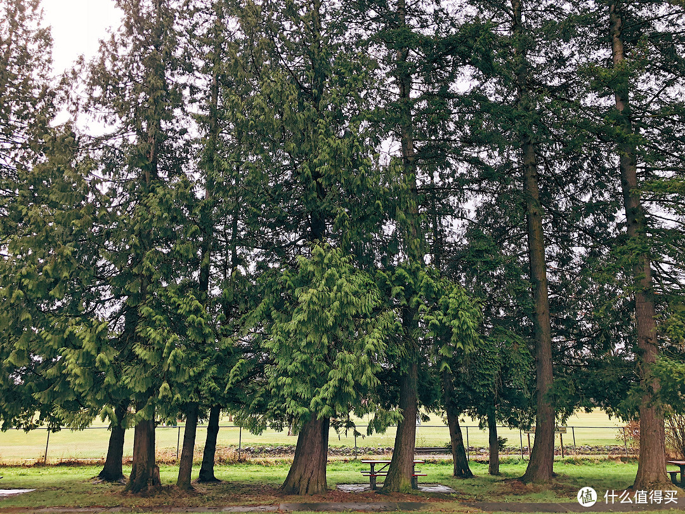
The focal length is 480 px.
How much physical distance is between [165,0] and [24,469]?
17.0m

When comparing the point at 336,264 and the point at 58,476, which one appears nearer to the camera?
the point at 336,264

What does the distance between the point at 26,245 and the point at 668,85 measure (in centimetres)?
1719

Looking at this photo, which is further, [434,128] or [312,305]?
[434,128]

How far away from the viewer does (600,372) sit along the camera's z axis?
12.8m

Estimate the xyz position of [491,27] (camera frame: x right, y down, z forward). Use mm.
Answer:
(4195, -6467, 13539)

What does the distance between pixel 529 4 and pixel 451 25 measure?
11.0 ft

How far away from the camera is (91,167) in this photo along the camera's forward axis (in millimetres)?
11992

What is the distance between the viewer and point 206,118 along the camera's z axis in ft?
44.0

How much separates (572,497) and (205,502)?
8957 millimetres

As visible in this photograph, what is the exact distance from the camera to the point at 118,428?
1459cm

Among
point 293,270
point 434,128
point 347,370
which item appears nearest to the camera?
point 347,370

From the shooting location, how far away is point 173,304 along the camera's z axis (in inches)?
472

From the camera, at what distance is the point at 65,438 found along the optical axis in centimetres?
3675

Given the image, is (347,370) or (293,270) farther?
(293,270)

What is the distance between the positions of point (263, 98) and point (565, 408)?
1212cm

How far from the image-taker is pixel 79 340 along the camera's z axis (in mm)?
10781

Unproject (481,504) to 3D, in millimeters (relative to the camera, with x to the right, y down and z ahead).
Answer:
(3185, 5691, 11031)

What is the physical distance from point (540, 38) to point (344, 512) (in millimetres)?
14152

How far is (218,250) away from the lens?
13125mm

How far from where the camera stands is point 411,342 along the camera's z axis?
12.5m

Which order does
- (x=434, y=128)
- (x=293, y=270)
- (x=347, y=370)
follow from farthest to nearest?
(x=434, y=128)
(x=293, y=270)
(x=347, y=370)

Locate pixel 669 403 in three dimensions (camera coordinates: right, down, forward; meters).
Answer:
(7.69, 3.45, 11.29)
